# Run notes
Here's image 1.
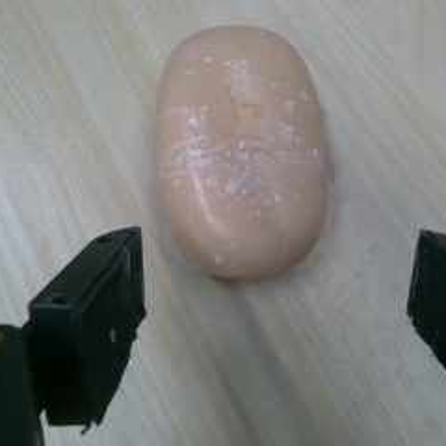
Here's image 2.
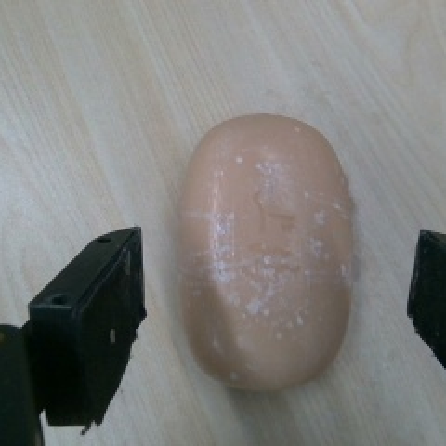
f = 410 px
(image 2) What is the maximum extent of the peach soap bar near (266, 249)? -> 9.0 cm.
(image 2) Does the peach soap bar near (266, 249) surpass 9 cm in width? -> No.
